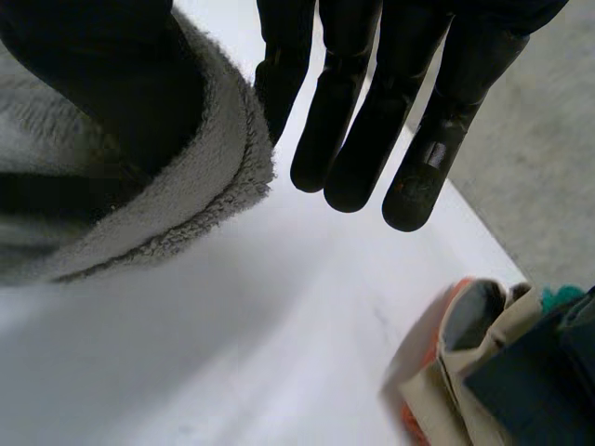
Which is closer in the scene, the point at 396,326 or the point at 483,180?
the point at 396,326

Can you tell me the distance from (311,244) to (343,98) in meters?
0.202

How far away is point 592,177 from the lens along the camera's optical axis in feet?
1.719

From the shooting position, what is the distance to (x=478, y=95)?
113mm

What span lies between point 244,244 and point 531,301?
0.792 ft

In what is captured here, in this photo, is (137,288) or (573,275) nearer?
(137,288)

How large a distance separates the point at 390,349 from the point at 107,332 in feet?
0.747

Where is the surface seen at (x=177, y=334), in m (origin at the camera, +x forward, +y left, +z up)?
(0.218, 0.070, -0.069)

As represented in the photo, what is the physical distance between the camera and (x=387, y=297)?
0.354m

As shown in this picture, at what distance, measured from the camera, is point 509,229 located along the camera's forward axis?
0.611 m

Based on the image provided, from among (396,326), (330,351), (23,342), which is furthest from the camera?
(396,326)

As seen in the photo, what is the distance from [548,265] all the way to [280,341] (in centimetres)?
54.6

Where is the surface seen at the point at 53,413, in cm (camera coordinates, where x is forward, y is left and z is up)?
(16.6, 11.0, -8.9)

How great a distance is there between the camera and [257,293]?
268 mm

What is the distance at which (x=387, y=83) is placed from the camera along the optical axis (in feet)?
0.413

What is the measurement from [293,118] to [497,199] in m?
0.395

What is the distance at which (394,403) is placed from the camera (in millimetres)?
291

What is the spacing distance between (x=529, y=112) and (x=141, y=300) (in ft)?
1.917

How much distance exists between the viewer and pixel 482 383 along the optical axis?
0.698 ft

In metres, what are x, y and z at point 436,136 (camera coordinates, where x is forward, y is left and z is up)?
(0.118, -0.046, 0.027)

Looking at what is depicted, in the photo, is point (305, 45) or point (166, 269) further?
point (166, 269)

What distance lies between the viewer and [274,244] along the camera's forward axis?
303mm

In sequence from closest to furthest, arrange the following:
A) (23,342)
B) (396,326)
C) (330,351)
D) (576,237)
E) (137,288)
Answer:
1. (23,342)
2. (137,288)
3. (330,351)
4. (396,326)
5. (576,237)
